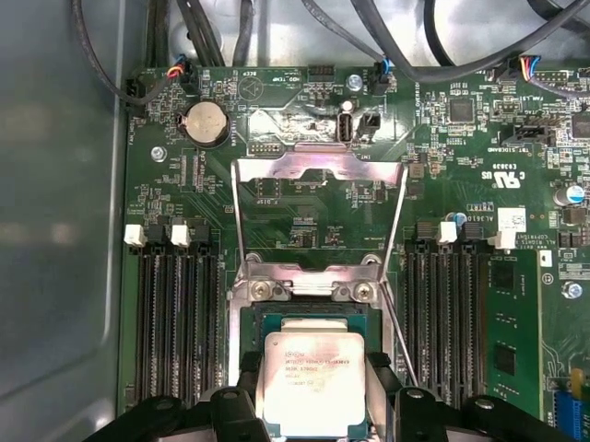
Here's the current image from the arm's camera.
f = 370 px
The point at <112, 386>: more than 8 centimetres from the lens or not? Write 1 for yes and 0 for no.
1
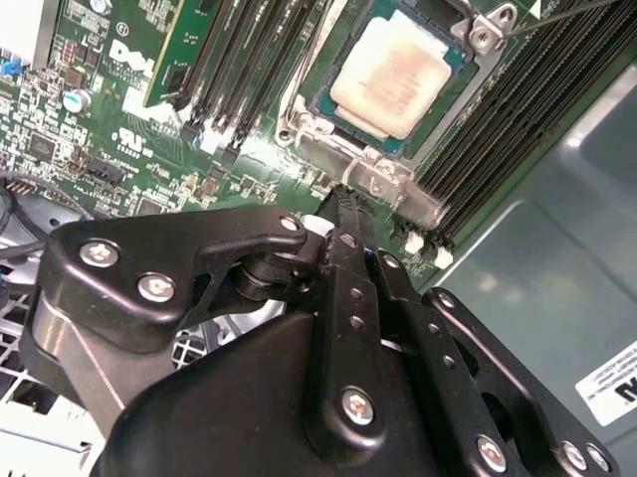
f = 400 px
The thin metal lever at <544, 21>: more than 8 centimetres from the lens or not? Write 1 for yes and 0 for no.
1
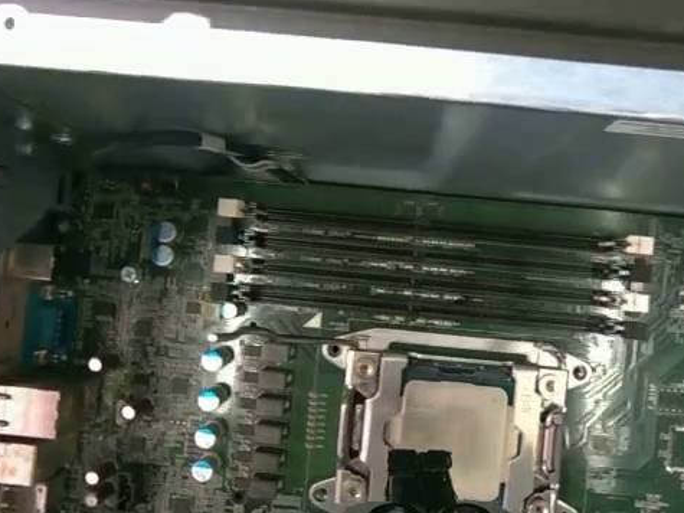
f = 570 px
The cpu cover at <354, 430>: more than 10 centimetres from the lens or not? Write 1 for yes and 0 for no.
1
